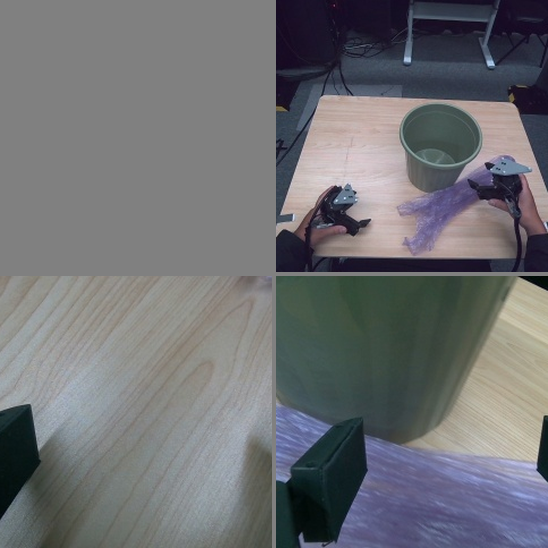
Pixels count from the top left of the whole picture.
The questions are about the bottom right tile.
1. What distance separates the purple bag near (417, 502) from the surface at (334, 310), in cm? Roughly is fine.
13 cm
2. I need the actual distance from the bucket wall near (360, 344) to the surface at (402, 520), not the on-screen one. (in cm) Roughly is fine.
11 cm
3. Check whether the bucket wall near (360, 344) lies at a greater depth than the purple bag near (417, 502).
no
4. More than 46 cm between the camera and the surface at (309, 439)?
no
5. The surface at (429, 444) — depth, in cm? Roughly is fine.
20 cm
6. Verify: the surface at (374, 348) has smaller depth from the camera than the surface at (402, 458).
yes
7. depth from camera for the surface at (334, 310)
(in cm) Roughly is fine.
10 cm
